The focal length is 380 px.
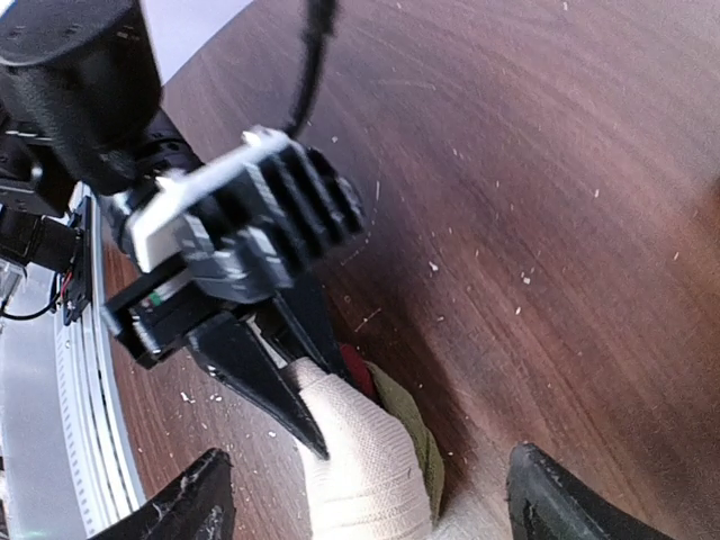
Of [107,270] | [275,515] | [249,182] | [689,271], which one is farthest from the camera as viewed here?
[107,270]

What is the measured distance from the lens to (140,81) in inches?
4.41

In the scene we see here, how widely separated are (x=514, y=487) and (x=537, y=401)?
2.85 inches

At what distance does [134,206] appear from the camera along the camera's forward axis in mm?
144

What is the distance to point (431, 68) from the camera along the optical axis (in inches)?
9.48

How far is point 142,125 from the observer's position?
0.130 metres

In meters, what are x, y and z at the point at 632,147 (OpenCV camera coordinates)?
(0.142, -0.063, 0.162)

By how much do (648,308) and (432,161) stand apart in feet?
0.464

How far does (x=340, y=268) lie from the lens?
0.220 metres

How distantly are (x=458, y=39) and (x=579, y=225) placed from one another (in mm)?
167

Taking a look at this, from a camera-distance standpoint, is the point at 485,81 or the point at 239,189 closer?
the point at 239,189

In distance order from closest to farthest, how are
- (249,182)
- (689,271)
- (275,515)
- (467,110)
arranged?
(249,182) < (689,271) < (275,515) < (467,110)

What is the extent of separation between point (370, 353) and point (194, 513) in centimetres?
13.3

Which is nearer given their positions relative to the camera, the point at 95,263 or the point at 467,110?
the point at 467,110

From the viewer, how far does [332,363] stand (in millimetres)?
152

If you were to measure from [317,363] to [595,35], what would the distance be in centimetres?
26.2

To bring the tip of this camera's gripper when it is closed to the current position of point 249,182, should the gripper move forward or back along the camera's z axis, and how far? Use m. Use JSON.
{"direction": "back", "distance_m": 0.018}

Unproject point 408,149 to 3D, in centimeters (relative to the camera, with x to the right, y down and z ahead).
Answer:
(2.7, -7.2, 22.5)

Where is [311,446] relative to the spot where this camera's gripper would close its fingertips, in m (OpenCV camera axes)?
(-0.024, 0.019, 0.053)

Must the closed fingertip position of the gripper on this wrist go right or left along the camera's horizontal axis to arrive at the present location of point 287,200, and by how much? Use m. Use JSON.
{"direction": "left", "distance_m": 0.017}

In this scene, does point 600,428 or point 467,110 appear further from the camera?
point 467,110

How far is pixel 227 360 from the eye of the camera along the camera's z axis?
0.130 m

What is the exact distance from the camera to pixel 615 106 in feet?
0.566

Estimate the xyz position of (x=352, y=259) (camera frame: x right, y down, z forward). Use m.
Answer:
(-0.007, -0.005, 0.217)

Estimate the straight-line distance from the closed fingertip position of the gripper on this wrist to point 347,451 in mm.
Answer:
45

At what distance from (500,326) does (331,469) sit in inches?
3.85

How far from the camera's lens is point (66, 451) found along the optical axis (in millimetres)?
303
